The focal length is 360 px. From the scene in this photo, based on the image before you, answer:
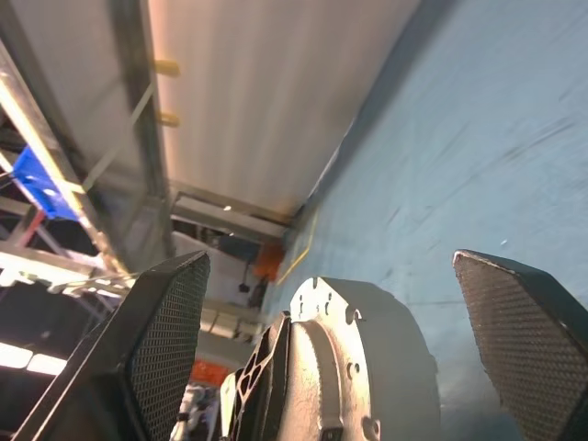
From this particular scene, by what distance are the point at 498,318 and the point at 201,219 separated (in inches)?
38.35

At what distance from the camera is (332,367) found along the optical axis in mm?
92

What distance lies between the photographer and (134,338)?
0.205ft

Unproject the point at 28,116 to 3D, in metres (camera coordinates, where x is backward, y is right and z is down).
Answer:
(-0.393, -0.283, -0.113)

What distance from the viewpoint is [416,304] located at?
279 mm

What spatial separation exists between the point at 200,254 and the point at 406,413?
64 mm

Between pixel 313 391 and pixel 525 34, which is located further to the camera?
pixel 525 34

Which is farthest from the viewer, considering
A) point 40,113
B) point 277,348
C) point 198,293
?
point 40,113

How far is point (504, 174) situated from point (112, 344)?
243 mm

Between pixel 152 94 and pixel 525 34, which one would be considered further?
pixel 152 94

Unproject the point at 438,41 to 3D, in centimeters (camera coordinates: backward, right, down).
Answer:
(-41.2, 17.1, -20.4)

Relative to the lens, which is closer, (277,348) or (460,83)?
(277,348)

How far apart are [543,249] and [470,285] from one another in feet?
0.398

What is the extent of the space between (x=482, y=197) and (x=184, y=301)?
0.737 feet

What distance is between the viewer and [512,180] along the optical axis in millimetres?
221

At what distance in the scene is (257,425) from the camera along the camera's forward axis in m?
0.117

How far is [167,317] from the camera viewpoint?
0.241ft

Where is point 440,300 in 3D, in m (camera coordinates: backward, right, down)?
(-0.250, 0.105, 0.055)

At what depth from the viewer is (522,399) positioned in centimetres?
7.2

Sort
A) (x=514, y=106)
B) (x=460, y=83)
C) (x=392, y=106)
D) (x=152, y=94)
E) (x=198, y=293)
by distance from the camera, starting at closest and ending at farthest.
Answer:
1. (x=198, y=293)
2. (x=514, y=106)
3. (x=460, y=83)
4. (x=392, y=106)
5. (x=152, y=94)

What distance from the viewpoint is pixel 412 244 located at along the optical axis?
31.7 centimetres

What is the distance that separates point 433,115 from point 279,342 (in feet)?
1.043

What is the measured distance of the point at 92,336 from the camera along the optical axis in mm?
64
